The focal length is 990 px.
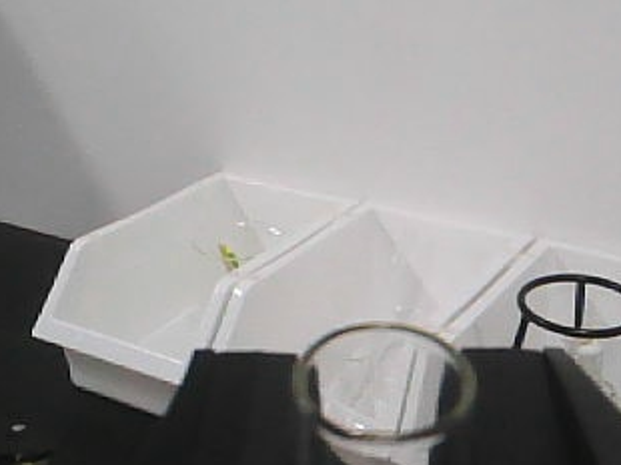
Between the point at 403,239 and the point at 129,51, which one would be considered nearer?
the point at 403,239

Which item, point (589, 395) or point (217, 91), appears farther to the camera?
point (217, 91)

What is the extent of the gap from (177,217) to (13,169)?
12.36 inches

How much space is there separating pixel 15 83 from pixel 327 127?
1.276ft

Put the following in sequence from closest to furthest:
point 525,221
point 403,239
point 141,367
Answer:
point 141,367, point 525,221, point 403,239

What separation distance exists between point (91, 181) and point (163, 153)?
111 millimetres

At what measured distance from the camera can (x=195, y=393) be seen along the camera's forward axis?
0.366 ft

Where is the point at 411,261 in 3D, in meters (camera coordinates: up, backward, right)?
(-0.025, -0.848, 0.087)

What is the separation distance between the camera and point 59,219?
1099 millimetres

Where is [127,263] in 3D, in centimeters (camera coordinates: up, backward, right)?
(-2.6, -84.2, -15.2)

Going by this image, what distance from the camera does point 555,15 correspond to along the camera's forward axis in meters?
0.71

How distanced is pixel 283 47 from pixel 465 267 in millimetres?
248

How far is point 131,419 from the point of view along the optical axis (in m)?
0.78

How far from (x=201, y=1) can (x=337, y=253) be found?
269 mm

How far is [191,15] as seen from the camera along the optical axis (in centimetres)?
90.1

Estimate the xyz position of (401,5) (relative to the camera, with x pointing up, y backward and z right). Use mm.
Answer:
(182, -781, 73)

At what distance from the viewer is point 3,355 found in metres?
0.88

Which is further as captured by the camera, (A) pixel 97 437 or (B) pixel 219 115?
(B) pixel 219 115

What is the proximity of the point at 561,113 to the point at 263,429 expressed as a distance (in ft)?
2.21

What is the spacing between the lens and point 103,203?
1054 mm

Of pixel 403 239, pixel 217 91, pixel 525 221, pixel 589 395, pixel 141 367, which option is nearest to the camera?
pixel 589 395

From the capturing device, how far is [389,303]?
0.86 meters

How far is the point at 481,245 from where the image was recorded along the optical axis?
0.81 metres
